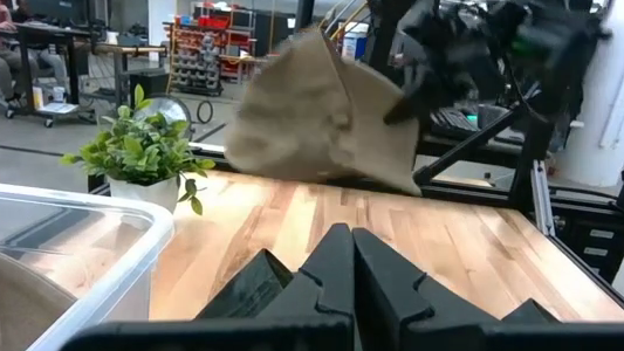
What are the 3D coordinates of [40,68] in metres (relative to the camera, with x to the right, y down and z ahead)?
(-2.500, -0.987, 3.513)

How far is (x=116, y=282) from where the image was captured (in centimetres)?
18.0

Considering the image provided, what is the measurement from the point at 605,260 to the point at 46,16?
13.856ft

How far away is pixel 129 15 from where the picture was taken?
408.0 cm

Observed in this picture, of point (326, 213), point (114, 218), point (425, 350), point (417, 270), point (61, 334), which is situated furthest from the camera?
point (326, 213)

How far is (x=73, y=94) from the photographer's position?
11.740 ft

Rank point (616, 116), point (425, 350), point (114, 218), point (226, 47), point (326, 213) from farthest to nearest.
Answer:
point (226, 47) > point (616, 116) > point (326, 213) > point (114, 218) > point (425, 350)

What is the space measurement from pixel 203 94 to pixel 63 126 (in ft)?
4.571

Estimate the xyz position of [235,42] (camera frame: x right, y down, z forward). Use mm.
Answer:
(-825, -1444, 4132)

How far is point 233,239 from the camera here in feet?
1.700

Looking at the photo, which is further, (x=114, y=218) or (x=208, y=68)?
(x=208, y=68)

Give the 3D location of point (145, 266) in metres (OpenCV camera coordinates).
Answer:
(-0.090, 0.049, 0.207)

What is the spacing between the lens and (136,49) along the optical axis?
12.062 feet

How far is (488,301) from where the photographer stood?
1.448ft

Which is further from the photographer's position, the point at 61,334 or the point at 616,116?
the point at 616,116

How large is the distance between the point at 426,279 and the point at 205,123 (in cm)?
364.0

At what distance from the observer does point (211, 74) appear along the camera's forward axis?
13.713 feet

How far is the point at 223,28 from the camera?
4.095 meters

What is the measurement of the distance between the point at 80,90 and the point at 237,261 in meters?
3.903

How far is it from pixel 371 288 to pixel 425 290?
13 millimetres

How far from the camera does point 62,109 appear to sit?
3.408 meters

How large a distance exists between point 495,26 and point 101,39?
4.004 meters
